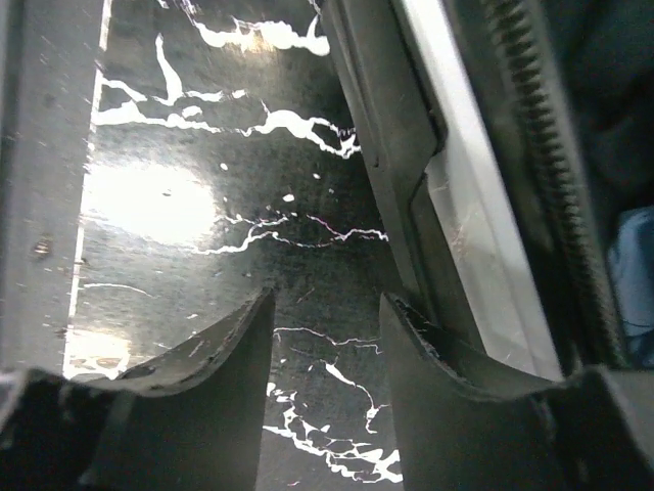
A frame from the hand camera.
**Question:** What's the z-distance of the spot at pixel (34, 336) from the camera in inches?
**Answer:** ~6.8 inches

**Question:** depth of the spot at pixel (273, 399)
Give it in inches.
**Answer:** ~7.8 inches

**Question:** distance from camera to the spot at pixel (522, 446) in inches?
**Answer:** ~1.9 inches

